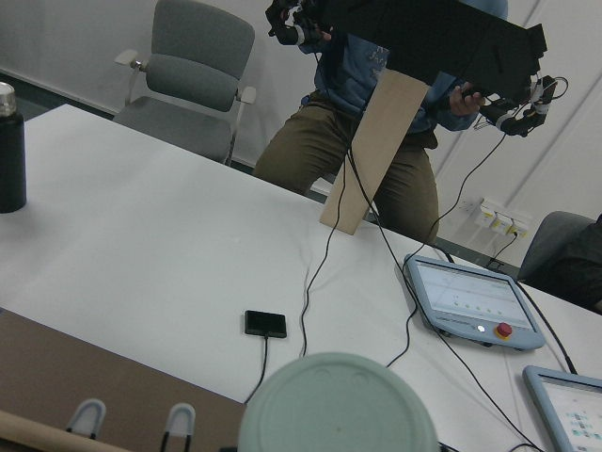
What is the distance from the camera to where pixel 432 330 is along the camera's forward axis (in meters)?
0.910

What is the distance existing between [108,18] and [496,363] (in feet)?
7.717

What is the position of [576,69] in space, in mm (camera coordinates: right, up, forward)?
(1284, 740, 2028)

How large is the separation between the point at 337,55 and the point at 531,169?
4.972ft

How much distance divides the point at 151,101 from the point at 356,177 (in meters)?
1.393

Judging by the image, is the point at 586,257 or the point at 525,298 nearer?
the point at 525,298

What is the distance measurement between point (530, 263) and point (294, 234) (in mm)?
885

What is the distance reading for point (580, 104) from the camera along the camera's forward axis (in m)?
2.101

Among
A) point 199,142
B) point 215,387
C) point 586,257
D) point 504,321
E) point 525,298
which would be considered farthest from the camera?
point 199,142

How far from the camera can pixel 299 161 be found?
123.8 centimetres

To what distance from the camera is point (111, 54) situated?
2333mm

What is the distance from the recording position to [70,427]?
0.295 metres

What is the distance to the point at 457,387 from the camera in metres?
0.811

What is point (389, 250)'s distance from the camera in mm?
1093

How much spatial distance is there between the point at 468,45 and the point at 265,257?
0.562 metres

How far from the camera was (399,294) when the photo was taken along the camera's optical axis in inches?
38.26

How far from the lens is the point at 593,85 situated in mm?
2047

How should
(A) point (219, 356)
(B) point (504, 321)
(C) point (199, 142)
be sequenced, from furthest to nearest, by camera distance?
(C) point (199, 142)
(B) point (504, 321)
(A) point (219, 356)

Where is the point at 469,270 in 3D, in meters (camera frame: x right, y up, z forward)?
(0.414, -0.105, 1.072)

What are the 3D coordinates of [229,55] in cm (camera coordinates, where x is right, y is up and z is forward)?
(-33.4, 81.0, 204.9)

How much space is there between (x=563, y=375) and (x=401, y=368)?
354mm

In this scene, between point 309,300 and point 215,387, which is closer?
point 215,387

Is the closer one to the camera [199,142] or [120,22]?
[199,142]
